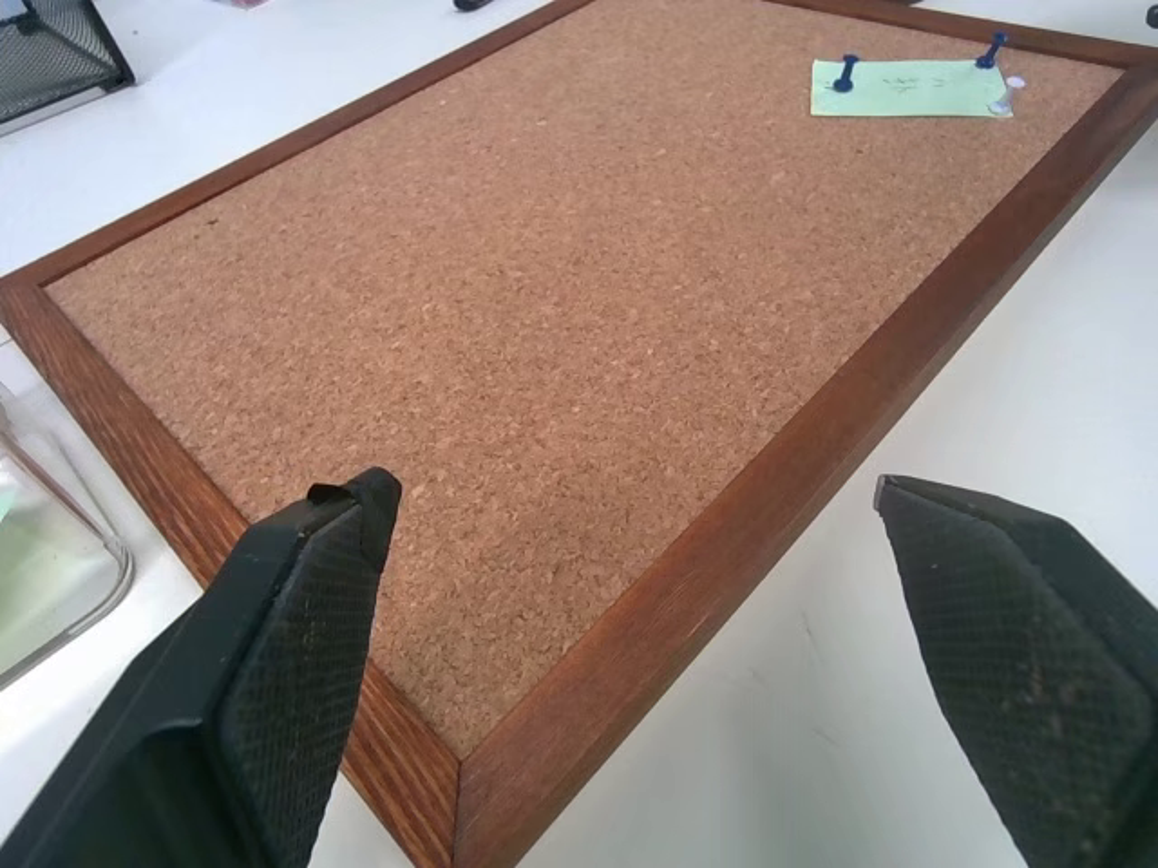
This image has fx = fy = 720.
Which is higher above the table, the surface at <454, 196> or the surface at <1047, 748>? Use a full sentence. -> Of the surface at <454, 196> and the surface at <1047, 748>, the surface at <1047, 748> is higher.
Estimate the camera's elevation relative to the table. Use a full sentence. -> The lens's height over the table is 159 mm.
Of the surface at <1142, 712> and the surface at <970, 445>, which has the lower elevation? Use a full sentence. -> The one that's lower is the surface at <970, 445>.
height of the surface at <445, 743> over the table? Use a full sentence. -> Measured up from the table, the surface at <445, 743> is at 15 mm.
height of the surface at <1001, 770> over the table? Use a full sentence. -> Relative to the table, the height of the surface at <1001, 770> is 74 mm.
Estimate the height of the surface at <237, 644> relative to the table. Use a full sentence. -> Relative to the table, the height of the surface at <237, 644> is 103 mm.
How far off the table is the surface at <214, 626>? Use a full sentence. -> Relative to the table, the height of the surface at <214, 626> is 102 mm.
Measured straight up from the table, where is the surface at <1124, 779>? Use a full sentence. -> The surface at <1124, 779> is 91 mm above the table.
